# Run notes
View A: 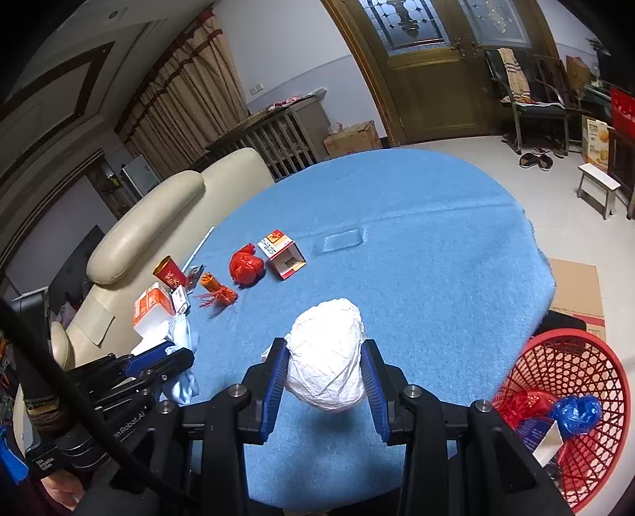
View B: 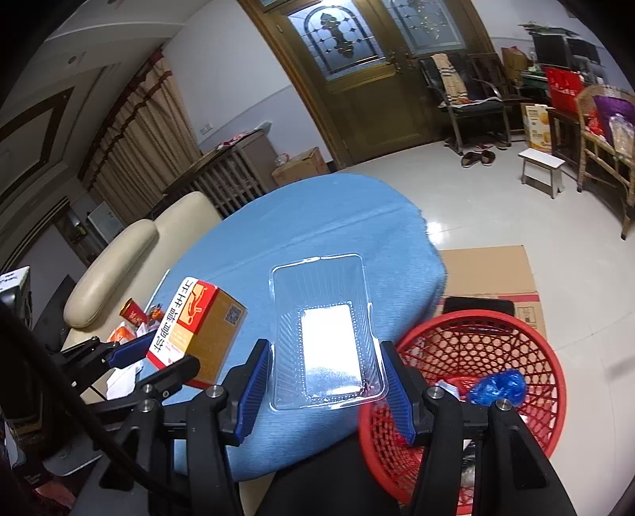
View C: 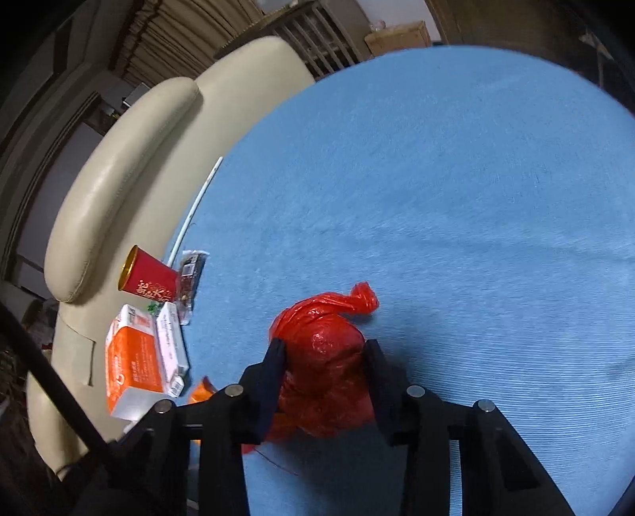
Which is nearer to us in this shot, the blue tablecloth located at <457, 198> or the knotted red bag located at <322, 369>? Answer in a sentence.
From the camera's viewpoint, the closer of the blue tablecloth located at <457, 198> and the knotted red bag located at <322, 369> is the knotted red bag.
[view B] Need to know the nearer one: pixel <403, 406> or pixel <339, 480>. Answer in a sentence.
Between pixel <403, 406> and pixel <339, 480>, the one closer to the camera is pixel <403, 406>.
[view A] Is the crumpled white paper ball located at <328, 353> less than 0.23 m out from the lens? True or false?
True
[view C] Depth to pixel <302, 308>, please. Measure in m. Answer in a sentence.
Seen from the camera, pixel <302, 308> lies at a depth of 0.126 m.
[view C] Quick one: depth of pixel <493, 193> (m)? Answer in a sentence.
The range from the camera to pixel <493, 193> is 0.135 m.
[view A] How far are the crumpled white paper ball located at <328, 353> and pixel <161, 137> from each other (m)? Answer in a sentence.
From the crumpled white paper ball located at <328, 353> to pixel <161, 137> it is 4.330 m.
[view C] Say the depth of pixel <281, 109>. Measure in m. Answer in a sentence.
The estimated depth of pixel <281, 109> from the camera is 0.387 m.
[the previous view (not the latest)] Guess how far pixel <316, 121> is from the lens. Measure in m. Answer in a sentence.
From where the picture was taken, pixel <316, 121> is about 2.188 m away.
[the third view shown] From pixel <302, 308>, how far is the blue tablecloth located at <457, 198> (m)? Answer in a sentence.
The distance from pixel <302, 308> to the blue tablecloth located at <457, 198> is 0.132 m.
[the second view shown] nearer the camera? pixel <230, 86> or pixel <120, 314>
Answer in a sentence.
Of pixel <230, 86> and pixel <120, 314>, nearest the camera position is pixel <120, 314>.
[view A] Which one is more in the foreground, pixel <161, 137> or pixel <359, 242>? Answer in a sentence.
Of pixel <359, 242> and pixel <161, 137>, the one nearer the lens is pixel <359, 242>.
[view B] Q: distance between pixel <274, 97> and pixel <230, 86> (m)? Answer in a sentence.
Going straight from pixel <274, 97> to pixel <230, 86> covers 0.553 m.
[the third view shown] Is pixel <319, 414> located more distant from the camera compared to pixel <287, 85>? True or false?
False
